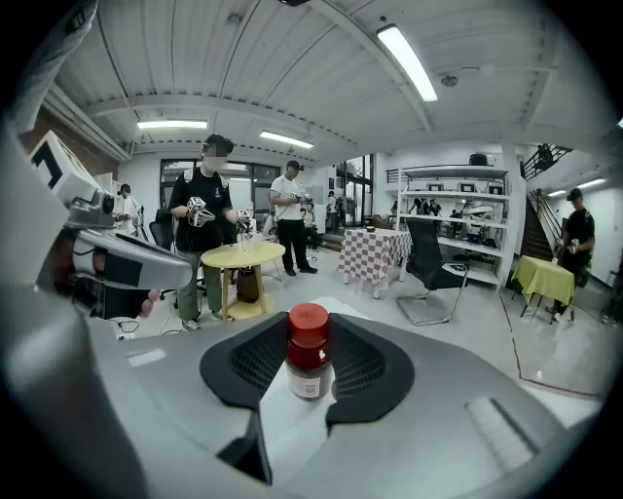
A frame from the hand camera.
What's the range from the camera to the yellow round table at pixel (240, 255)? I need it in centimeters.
It's about 90.1cm away.
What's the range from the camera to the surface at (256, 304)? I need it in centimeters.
It's about 112.4cm away.
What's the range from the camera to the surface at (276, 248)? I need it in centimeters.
It's about 111.0cm away.
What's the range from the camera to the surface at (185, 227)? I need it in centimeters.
It's about 84.0cm away.
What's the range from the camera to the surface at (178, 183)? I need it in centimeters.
It's about 71.5cm away.
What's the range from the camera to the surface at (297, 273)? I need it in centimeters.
It's about 242.4cm away.
